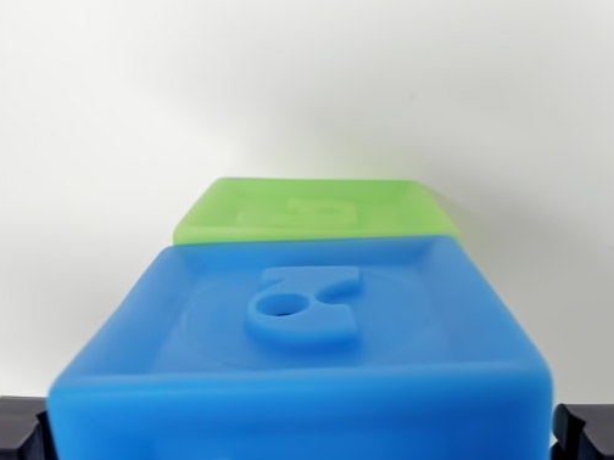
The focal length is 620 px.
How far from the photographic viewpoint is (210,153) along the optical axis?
177 millimetres

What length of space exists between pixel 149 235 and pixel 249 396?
0.403 ft

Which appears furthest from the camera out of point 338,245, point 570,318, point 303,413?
point 570,318

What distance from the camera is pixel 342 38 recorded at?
0.552ft

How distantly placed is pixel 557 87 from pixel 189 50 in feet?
0.330

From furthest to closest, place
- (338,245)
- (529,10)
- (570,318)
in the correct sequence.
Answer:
(570,318) → (529,10) → (338,245)

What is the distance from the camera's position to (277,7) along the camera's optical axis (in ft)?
0.549

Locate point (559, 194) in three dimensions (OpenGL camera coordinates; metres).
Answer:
(0.072, 0.010, -0.176)

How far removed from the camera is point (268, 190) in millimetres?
161

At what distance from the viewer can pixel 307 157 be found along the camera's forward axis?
176mm

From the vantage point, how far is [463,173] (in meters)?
0.176

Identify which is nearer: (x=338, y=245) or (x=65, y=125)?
(x=338, y=245)

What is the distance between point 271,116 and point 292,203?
3.7 centimetres

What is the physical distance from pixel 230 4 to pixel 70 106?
0.053m

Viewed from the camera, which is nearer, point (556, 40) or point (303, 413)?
point (303, 413)

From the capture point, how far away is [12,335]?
193 millimetres

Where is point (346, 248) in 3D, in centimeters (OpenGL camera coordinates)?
(0.7, -0.3, -11.2)

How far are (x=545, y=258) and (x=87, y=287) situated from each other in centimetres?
13.7

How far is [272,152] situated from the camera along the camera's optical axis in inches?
6.95

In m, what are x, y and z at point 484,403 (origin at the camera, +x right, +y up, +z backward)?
(0.021, -0.020, -0.071)

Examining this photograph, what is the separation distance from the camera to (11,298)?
0.190m

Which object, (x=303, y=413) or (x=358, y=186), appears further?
(x=358, y=186)

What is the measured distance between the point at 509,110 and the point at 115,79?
109mm
